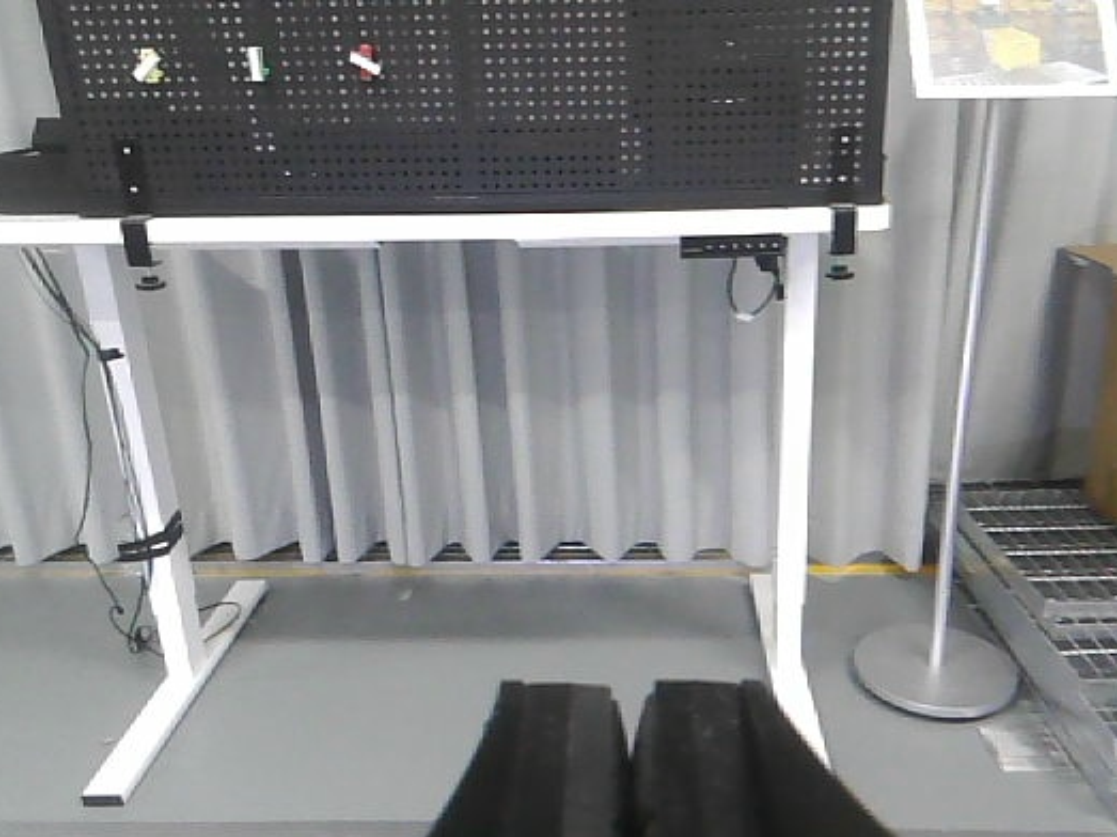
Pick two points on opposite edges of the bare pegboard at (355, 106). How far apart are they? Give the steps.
True size ≈ 97.7 cm
Edges: (63, 106), (883, 106)
Size in pixels = 883 - 63 = 820 px
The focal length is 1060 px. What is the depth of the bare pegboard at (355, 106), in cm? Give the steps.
Depth = focal length × true size / size in pixels = 1060 × 97.7 / 820 = 126.3 cm
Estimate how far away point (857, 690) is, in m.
1.839
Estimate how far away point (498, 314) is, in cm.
208.7
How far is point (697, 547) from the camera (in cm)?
227.0
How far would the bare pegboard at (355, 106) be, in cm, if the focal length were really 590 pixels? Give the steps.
Depth = focal length × true size / size in pixels = 590 × 97.7 / 820 = 70.3 cm
